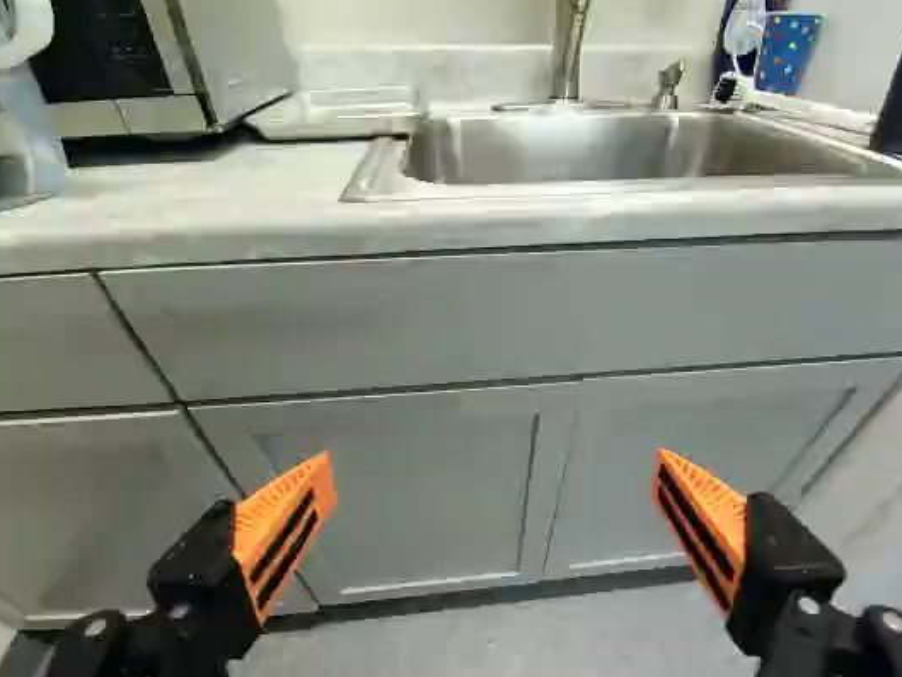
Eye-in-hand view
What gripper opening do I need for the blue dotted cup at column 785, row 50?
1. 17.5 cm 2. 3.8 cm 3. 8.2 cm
3. 8.2 cm
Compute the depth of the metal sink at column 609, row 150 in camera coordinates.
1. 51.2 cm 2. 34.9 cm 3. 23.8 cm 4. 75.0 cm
4. 75.0 cm
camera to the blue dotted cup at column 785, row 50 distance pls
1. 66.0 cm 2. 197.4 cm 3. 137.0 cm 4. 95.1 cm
1. 66.0 cm
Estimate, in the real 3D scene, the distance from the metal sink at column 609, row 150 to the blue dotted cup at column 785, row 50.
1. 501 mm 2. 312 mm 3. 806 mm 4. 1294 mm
2. 312 mm
